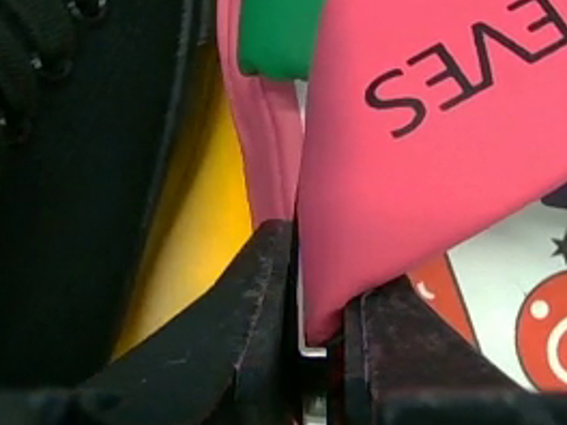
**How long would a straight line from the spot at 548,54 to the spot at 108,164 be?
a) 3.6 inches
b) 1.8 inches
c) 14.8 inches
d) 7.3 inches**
a)

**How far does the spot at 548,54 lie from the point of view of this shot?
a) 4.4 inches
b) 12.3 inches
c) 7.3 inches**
a)

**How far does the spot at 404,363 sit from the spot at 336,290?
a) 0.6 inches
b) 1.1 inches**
b)

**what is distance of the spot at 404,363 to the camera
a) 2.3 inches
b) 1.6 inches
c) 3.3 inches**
c)

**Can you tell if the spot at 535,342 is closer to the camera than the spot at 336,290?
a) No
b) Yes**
a)

